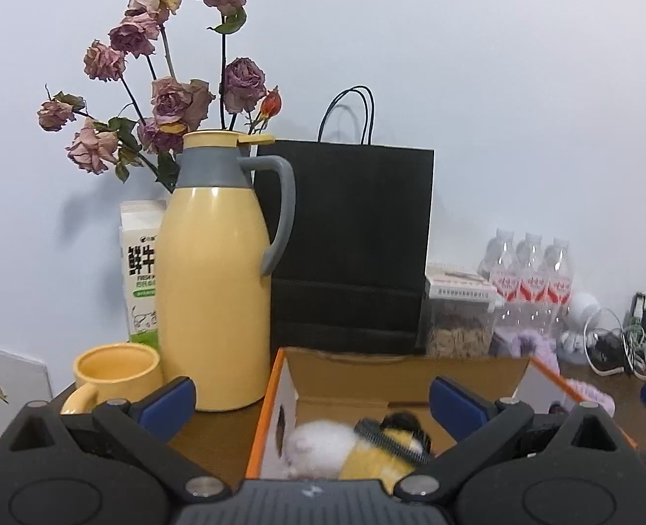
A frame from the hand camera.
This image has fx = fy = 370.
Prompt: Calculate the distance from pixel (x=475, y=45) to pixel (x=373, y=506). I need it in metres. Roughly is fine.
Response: Close to 0.72 m.

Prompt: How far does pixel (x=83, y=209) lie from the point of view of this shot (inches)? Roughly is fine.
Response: Maybe 25 in.

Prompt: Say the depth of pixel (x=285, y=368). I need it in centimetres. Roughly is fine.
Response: About 38 cm from the camera.

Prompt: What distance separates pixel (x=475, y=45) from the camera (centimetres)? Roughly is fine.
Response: Maybe 55 cm.

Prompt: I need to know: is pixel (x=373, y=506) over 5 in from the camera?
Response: No.

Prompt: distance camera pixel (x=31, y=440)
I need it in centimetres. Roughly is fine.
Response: I'd say 6 cm.

